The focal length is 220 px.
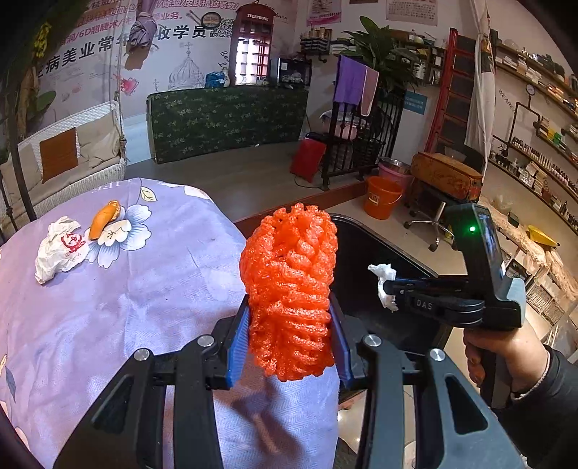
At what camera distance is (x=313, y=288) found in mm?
91

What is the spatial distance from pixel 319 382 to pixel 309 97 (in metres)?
3.099

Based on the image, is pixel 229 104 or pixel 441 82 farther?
pixel 229 104

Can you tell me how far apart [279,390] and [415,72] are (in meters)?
2.321

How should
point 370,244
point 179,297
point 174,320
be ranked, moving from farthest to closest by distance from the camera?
point 370,244 > point 179,297 > point 174,320

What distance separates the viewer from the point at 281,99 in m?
2.256

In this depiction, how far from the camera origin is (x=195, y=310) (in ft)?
0.600

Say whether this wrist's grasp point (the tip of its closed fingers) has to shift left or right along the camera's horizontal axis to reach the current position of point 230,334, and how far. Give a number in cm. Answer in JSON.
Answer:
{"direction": "left", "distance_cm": 2.2}

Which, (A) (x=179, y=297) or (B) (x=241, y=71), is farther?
(B) (x=241, y=71)

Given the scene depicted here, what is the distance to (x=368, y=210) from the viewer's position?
1.658 metres

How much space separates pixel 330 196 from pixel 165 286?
154.2cm

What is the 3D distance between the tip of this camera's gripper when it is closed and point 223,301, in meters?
0.090

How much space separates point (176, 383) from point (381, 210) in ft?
5.683

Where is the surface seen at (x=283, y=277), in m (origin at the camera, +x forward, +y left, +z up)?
(0.090, 0.003, -0.014)

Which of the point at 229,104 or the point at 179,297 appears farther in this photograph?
the point at 229,104

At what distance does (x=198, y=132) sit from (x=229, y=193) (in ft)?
3.417

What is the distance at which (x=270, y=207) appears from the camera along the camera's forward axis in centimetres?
133.5

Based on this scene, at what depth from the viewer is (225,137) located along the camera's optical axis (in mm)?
2126

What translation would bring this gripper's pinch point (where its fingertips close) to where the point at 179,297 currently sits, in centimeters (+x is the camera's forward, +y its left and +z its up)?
(6.3, 10.7, -1.8)

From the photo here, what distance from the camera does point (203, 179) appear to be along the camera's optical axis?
1589mm

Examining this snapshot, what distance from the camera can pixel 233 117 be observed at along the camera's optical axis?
204.5 centimetres

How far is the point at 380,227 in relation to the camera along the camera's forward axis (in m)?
1.545

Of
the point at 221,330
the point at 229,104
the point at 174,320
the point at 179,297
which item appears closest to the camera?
the point at 221,330

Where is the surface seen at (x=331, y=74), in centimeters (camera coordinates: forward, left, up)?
(206.6, -50.5, 202.4)

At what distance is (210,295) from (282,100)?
2.731m

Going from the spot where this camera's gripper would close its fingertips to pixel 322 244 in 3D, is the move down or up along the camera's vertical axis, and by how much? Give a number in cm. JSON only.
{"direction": "up", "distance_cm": 3.4}

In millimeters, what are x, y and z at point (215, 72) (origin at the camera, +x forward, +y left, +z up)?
(1855, 835, 1930)
